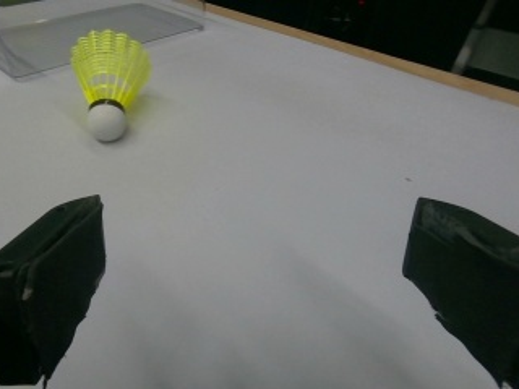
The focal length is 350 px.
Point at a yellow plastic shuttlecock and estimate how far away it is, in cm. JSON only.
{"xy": [111, 59], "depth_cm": 26.8}
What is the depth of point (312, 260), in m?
0.190
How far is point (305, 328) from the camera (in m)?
0.161
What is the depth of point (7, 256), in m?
0.060
